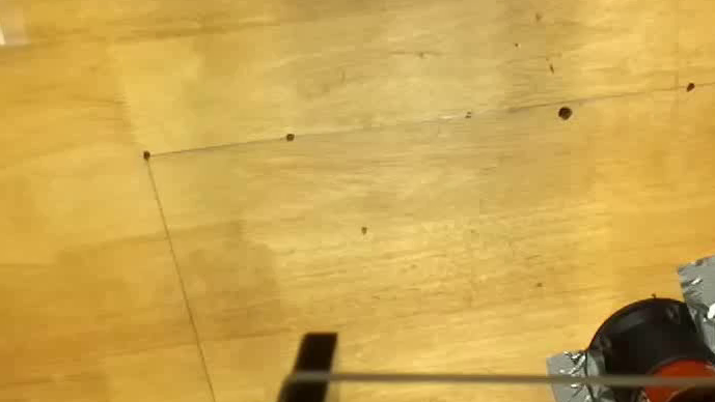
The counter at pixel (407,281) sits twenty-three inches from the camera.
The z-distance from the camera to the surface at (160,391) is twenty-four inches.
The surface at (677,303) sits twenty-three inches from the camera.
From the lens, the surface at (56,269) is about twenty-three inches away.
